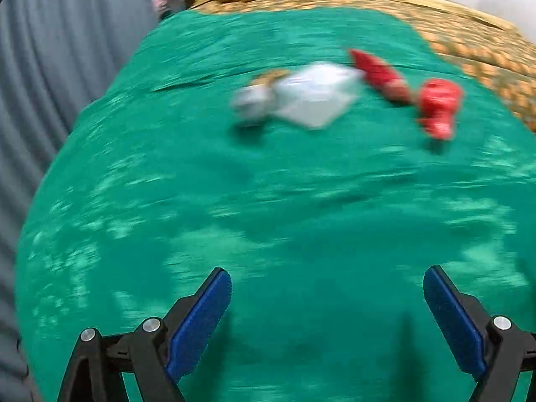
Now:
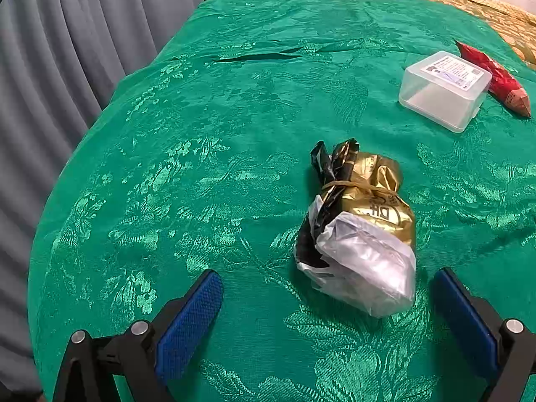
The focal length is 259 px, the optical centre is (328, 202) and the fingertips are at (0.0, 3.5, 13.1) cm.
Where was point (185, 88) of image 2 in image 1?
[126, 117]
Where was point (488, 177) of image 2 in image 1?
[332, 159]
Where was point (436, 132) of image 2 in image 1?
[295, 130]
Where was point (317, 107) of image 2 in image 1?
[212, 123]
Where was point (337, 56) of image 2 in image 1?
[241, 78]
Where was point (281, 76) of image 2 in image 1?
[194, 101]
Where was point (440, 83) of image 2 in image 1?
[296, 90]
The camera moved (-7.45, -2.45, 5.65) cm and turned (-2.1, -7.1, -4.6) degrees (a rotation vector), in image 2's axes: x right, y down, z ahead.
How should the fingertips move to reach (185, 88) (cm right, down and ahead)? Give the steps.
In image 1: (126, 117)
Lens distortion: too large to triangulate
Depth: about 21.3 cm
Right of the camera: about -14.4 cm
Down from the camera: about -11.5 cm
From the fingertips = (right, down, depth) - fingertips = (-14.4, -11.5, 21.3) - (0.0, 3.5, 13.1) = (-14.4, -15.0, 8.2) cm
Between the fingers? no
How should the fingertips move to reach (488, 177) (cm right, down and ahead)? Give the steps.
In image 1: (332, 159)
Lens distortion: too large to triangulate
Depth: about 14.8 cm
Right of the camera: about 10.6 cm
Down from the camera: about -1.7 cm
From the fingertips = (right, down, depth) - fingertips = (10.6, -1.7, 14.8) - (0.0, 3.5, 13.1) = (10.6, -5.2, 1.7) cm
Between the fingers? no
